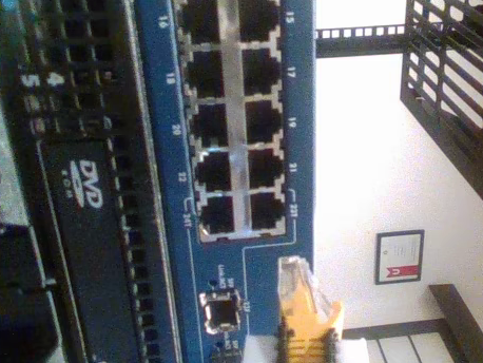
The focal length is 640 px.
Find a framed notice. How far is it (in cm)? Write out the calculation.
Pixel: (400, 256)
Edge pixels: (375, 256), (422, 256)
Apparent span = 422 − 375 = 47 px
Actual span ≈ 26.2 cm
Depth = focal length × actual span / apparent span = 640 × 26.2 / 47 = 356.8 cm
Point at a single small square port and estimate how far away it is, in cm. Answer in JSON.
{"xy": [221, 311], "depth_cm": 20.2}
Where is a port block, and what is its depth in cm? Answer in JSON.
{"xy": [229, 98], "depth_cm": 16.9}
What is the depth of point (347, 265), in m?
3.48
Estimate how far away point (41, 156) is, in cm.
15.6
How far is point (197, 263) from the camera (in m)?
0.19
